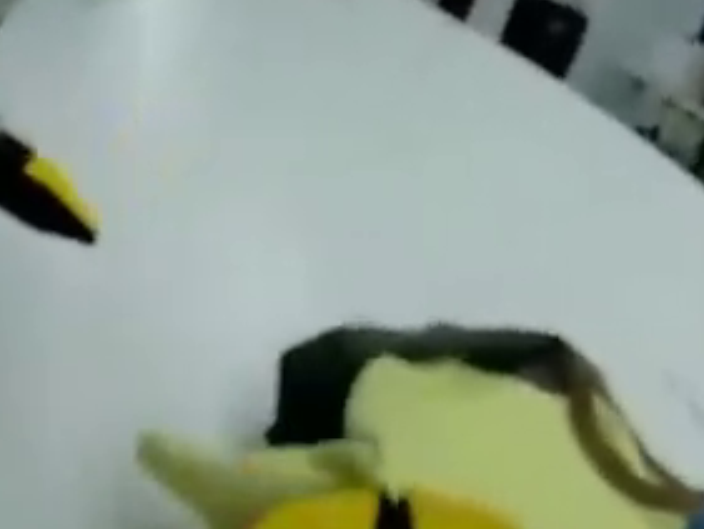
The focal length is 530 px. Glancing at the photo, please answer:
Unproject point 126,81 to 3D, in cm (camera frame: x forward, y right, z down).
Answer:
(54.0, -26.2, -20.7)

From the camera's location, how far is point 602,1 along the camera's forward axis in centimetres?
212.6

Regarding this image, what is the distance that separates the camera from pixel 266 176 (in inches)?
17.84

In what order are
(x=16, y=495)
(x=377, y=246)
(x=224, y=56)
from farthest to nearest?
(x=224, y=56), (x=377, y=246), (x=16, y=495)

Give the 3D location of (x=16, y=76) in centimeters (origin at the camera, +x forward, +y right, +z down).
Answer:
(49.3, -39.4, -21.2)

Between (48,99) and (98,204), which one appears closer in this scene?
(98,204)

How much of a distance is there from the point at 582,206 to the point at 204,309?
0.477 meters

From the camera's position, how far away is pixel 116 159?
41.5 centimetres

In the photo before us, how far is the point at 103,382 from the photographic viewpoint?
25.3 cm

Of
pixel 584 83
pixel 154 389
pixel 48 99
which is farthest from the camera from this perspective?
pixel 584 83

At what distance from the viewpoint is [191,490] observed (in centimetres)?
15.4

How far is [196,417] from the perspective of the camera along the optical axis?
255 mm

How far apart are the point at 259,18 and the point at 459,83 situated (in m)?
0.388

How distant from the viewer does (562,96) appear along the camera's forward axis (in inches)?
41.71

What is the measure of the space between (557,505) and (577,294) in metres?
0.230

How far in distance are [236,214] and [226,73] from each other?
31.1cm

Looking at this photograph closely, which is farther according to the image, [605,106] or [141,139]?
[605,106]

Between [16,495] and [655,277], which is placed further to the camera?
[655,277]

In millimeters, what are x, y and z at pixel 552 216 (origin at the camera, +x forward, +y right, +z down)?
(547, 220, -51)

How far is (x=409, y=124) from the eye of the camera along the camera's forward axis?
64.3 cm

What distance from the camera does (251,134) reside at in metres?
0.512

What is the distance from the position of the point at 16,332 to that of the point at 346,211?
279 millimetres

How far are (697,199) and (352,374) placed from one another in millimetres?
845
